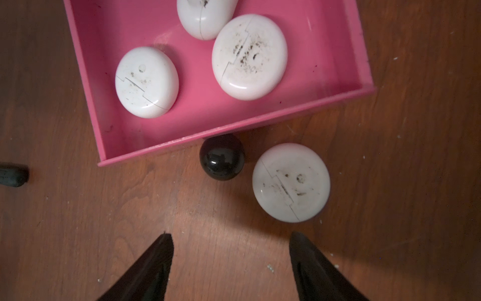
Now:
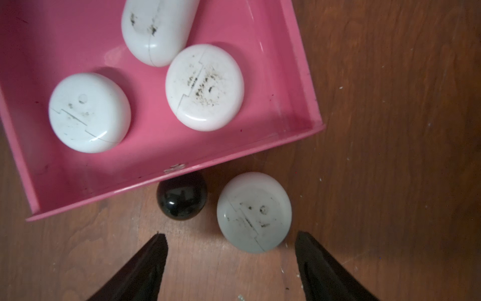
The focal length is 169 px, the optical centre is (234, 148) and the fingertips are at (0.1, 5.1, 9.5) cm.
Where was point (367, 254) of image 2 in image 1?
[415, 242]
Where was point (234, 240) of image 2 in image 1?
[268, 206]
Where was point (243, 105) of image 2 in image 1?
[285, 74]
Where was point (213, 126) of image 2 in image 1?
[254, 94]
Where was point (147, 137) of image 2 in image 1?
[192, 106]
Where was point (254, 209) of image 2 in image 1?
[291, 177]
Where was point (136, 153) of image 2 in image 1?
[181, 121]
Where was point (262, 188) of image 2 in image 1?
[300, 156]
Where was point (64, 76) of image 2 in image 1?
[128, 50]
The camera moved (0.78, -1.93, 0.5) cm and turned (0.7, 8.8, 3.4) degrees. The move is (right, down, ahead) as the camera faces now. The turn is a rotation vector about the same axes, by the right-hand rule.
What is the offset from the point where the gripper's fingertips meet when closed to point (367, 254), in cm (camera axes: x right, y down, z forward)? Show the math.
Same point in image 1: (415, 242)
Lens distortion: small
Without the rotation = (415, 242) rotated by (-0.7, -8.8, -3.4) degrees = (372, 223)
Disparity in y = 223 - 254 = -31 px
Pixels from centre = 223 - 148 = 75 px
Depth = (focal length * move down - pixels from centre * move ahead) / disparity = (169 * (-1.93) - 75 * 0.5) / (-31) = (-326.17 - 37.5) / (-31) = -363.67 / (-31) = 11.7 cm
Right of the camera ≈ 9.3 cm
Down from the camera ≈ 6.9 cm
From the fingertips = (right, down, depth) - fingertips = (9.3, 6.9, 11.7) - (0.1, 5.1, 9.5) = (9.2, 1.8, 2.2) cm
Would closing now pinch that exact spot? no
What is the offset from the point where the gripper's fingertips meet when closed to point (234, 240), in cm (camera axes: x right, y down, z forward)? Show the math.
Same point in image 1: (268, 206)
Lens distortion: small
Without the rotation = (268, 206) rotated by (-0.7, -8.8, -3.4) degrees = (245, 206)
Disparity in y = 206 - 240 = -34 px
Pixels from centre = 206 - 148 = 58 px
Depth = (focal length * move down - pixels from centre * move ahead) / disparity = (169 * (-1.93) - 58 * 0.5) / (-34) = (-326.17 - 29) / (-34) = -355.17 / (-34) = 10.4 cm
Right of the camera ≈ 0.1 cm
Down from the camera ≈ 5.3 cm
From the fingertips = (right, down, depth) - fingertips = (0.1, 5.3, 10.4) - (0.1, 5.1, 9.5) = (0.0, 0.2, 0.9) cm
Would closing now pinch that exact spot? maybe
